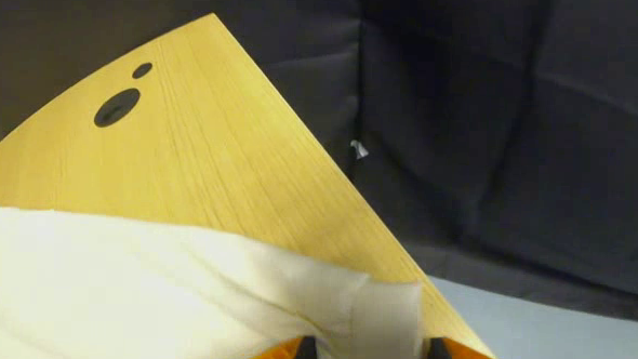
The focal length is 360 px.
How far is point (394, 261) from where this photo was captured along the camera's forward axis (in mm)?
140

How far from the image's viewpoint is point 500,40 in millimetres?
323

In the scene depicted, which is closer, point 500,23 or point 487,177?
point 500,23

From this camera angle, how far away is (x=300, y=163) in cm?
17.9

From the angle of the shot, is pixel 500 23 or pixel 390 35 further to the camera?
pixel 390 35

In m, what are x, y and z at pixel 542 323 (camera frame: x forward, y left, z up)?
(0.605, -0.502, -0.374)

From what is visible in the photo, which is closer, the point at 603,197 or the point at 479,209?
the point at 603,197

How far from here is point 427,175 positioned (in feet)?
1.871

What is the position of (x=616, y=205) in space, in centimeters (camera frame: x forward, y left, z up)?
(34.0, -40.1, -3.4)

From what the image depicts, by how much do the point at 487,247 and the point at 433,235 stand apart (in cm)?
11.7

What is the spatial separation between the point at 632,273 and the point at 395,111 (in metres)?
0.525

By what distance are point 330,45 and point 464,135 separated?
265 millimetres

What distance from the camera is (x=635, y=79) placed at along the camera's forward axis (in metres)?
0.230

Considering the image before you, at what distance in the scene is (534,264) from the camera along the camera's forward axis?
52.7 centimetres

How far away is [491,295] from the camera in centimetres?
67.7

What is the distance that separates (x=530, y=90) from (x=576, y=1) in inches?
5.49

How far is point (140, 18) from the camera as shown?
34.8 cm

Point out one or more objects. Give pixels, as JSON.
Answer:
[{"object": "sleeve", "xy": [138, 290]}]
